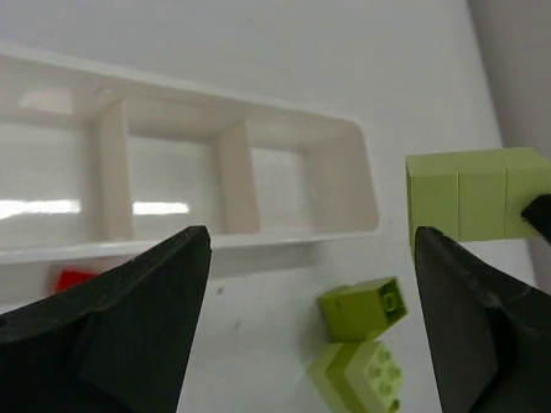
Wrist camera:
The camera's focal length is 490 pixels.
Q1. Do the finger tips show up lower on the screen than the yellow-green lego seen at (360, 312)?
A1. No.

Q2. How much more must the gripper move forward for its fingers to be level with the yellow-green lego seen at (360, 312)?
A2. Approx. 7.4 centimeters.

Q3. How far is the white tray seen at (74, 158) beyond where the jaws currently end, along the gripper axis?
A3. Approx. 10.6 centimeters.

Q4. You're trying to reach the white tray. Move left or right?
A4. Left.

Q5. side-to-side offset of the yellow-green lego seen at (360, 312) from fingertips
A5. Right by 2.4 centimeters.

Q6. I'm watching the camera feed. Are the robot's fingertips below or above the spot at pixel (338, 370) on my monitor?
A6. Above.

